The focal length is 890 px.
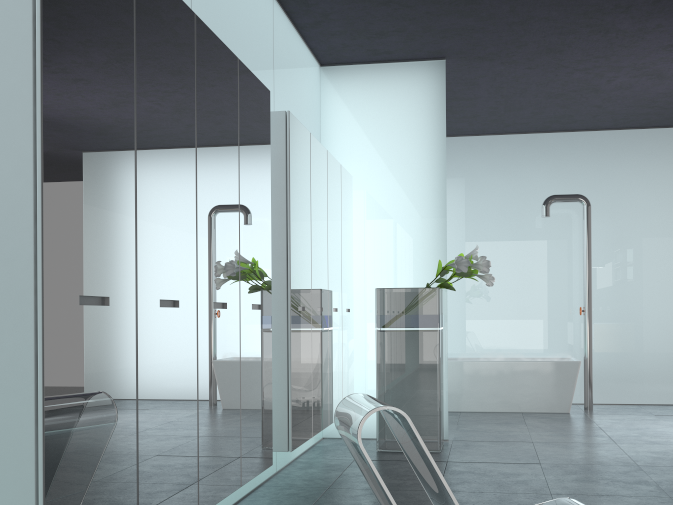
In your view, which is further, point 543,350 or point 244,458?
point 543,350

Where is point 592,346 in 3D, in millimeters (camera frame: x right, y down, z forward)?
(3328, 1224, 11497)

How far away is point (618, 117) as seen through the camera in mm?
11655

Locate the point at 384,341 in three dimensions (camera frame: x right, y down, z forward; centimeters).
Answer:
(44, 81, 804)

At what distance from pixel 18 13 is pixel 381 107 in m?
6.60

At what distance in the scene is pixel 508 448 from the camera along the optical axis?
8132 mm

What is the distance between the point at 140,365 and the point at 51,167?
2.98 feet

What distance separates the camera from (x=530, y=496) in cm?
596

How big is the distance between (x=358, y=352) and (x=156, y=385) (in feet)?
18.4

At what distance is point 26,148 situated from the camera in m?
2.57

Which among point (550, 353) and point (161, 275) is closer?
point (161, 275)

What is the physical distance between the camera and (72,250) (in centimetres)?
272

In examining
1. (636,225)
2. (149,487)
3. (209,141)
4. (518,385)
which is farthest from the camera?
(636,225)

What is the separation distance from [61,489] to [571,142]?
35.7 feet

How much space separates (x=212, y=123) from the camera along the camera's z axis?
4.17 meters

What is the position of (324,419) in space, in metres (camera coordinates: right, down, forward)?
(-0.09, 1.30, 6.82)

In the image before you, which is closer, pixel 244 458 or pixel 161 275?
pixel 161 275

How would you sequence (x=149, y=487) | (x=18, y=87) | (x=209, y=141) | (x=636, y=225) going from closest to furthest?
(x=18, y=87), (x=149, y=487), (x=209, y=141), (x=636, y=225)

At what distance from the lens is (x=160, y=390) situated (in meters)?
3.41

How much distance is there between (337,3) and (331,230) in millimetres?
1847

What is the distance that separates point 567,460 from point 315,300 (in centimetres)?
269

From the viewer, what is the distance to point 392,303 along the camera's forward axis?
8056mm

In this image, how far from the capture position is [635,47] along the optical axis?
865 cm
